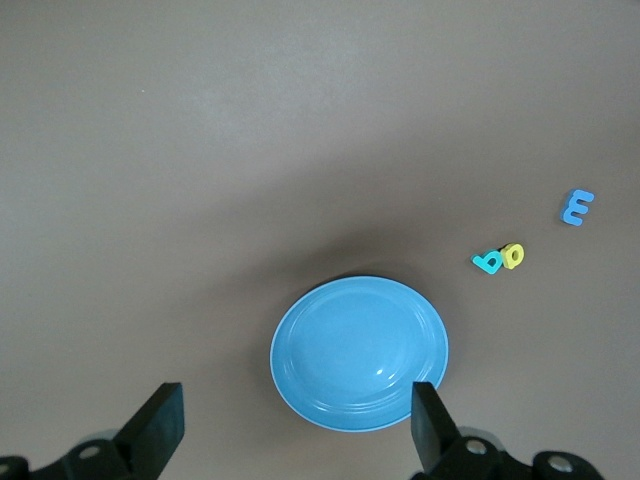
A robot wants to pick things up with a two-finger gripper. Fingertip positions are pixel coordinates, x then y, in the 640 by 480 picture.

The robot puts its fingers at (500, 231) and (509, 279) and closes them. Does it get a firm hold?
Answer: Yes

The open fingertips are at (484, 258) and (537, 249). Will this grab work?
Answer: No

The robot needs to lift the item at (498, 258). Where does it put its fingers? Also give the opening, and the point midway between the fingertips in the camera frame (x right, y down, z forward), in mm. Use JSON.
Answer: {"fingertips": [[492, 228], [513, 282]], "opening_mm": 71, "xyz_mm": [197, 13, 422]}

